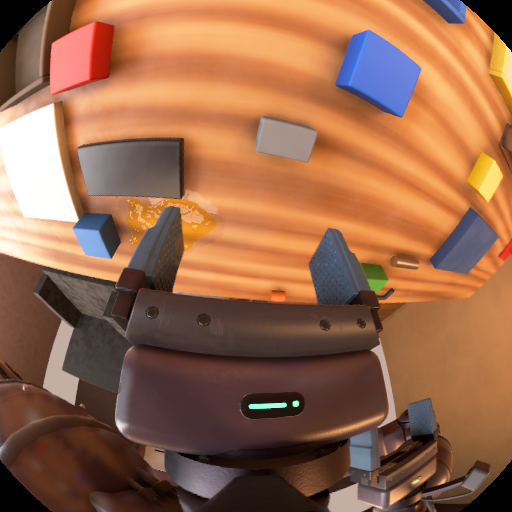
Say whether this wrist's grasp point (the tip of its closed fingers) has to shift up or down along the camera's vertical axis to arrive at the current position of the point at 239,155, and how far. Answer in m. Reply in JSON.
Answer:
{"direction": "up", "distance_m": 0.069}

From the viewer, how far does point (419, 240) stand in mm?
215

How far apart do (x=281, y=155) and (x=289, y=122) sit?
25 millimetres

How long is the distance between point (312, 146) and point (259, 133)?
38mm

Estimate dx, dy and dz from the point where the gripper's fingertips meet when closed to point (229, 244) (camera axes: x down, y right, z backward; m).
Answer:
(-0.001, -0.027, -0.086)

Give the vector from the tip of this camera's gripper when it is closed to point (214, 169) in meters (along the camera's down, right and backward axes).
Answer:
(-0.061, -0.033, -0.021)

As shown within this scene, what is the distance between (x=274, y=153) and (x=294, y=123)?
27 mm

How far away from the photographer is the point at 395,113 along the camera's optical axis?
8.8 centimetres

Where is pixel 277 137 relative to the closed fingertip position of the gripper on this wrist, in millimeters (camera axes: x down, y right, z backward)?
(-68, 17, 15)

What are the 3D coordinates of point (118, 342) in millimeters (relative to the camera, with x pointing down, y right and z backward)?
(541, -860, -942)

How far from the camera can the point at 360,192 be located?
16.8 centimetres

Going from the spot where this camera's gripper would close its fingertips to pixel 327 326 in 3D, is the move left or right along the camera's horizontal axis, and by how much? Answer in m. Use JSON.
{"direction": "right", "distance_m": 0.028}

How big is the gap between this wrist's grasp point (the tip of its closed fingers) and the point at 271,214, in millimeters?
67

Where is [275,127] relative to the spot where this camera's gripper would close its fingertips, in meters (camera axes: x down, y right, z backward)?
(-0.073, 0.015, 0.020)

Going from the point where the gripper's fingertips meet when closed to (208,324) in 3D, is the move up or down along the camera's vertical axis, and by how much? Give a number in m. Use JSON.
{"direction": "down", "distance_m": 0.034}

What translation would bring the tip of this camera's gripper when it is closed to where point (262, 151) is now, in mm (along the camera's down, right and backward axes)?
(-61, 7, 7)

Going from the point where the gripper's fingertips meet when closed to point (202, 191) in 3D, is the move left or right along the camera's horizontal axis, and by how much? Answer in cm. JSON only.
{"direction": "left", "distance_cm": 4.6}

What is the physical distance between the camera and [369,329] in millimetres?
68

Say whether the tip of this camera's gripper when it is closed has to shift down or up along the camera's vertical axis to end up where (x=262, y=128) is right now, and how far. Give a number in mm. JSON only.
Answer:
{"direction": "up", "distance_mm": 72}

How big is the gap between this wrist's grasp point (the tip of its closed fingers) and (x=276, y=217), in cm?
7.0
